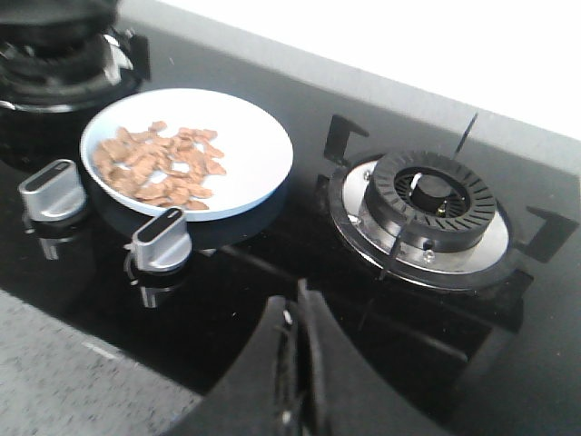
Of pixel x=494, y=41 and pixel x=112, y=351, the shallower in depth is pixel x=112, y=351.
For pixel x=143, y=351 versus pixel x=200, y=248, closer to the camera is pixel x=143, y=351.
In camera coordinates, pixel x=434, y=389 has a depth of 289 millimetres.
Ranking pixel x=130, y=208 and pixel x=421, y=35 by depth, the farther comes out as pixel x=421, y=35.
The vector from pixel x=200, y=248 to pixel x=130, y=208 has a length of 72 millimetres.
